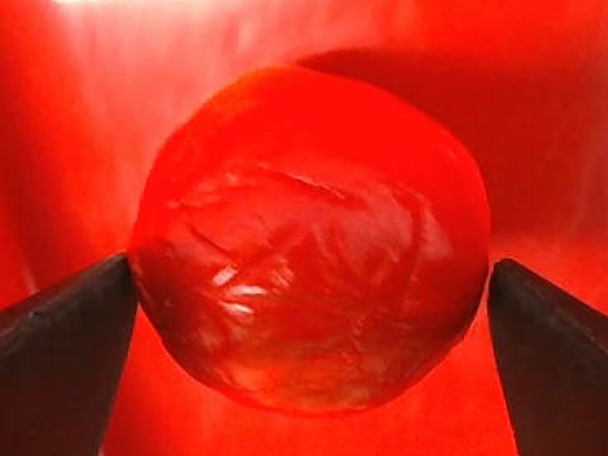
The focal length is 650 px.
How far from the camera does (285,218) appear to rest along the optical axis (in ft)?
0.391

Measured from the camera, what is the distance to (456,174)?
0.415 feet

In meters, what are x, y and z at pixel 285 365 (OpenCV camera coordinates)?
(-0.003, 0.026, 0.124)

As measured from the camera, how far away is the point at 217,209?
12.2 centimetres

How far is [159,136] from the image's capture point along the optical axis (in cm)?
18.6

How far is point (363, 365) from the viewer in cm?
12.5

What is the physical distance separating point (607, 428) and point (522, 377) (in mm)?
38

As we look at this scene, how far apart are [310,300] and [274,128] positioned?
3.4cm

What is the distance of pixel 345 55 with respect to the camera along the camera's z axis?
16.6 centimetres

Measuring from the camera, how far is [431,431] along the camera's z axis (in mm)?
208

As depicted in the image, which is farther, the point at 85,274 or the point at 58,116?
the point at 58,116

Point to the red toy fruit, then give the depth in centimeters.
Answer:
(310, 236), 11.9 centimeters

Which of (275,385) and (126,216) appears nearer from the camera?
(275,385)

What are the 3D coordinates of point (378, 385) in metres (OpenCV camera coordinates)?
(0.015, 0.030, 0.127)

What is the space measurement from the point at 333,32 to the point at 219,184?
6.4cm

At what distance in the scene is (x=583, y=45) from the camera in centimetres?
15.3

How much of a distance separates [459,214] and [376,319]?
0.083 feet
